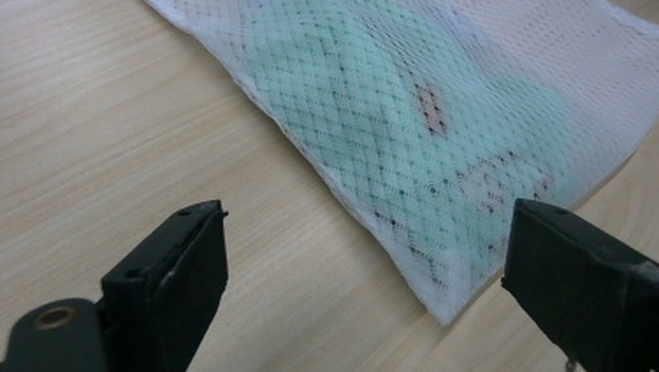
Judging from the image, how far is point (470,304) from the bag @ (457,141)? Somewhere around 7.3cm.
What distance is there between the green garment @ (378,95) and point (427,274)? Somewhere around 8.2cm.
From point (338,325), how far is point (167,118)? Just about 13.0cm.
If I'm looking through this camera, how far away is the green garment @ (378,95)? Its depth is about 17.4cm.
depth of the bag @ (457,141) 17.7cm.
What's the distance from my viewpoint to point (427,274)? Approximately 15.7cm.
In this picture, how far from the camera is point (167,118)? Point (167,118) sits about 19.2cm away.
distance from camera to point (450,300)? 15.5cm, roughly.
